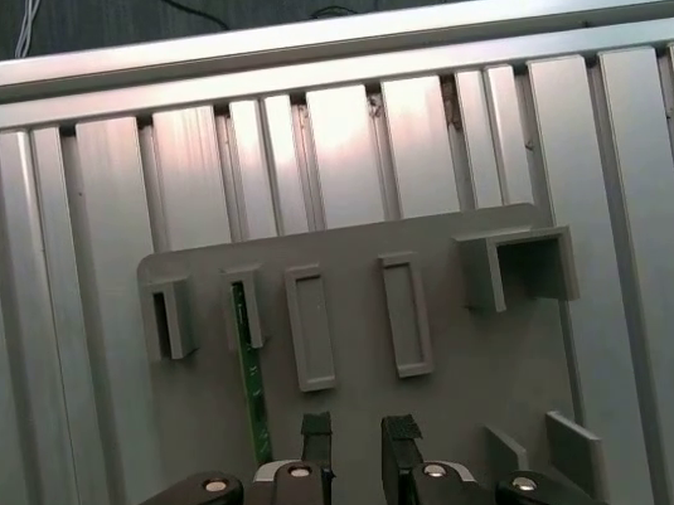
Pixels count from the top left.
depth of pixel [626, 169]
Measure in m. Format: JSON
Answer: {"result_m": 0.267}
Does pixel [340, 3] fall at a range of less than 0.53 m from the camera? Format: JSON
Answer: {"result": false}
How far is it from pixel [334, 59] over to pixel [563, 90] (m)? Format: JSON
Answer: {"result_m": 0.123}
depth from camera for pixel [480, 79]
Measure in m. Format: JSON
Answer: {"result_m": 0.263}
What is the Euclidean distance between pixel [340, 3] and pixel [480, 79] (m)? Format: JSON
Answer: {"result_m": 0.955}
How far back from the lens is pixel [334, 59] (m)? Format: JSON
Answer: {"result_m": 0.264}
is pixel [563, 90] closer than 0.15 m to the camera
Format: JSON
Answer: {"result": false}
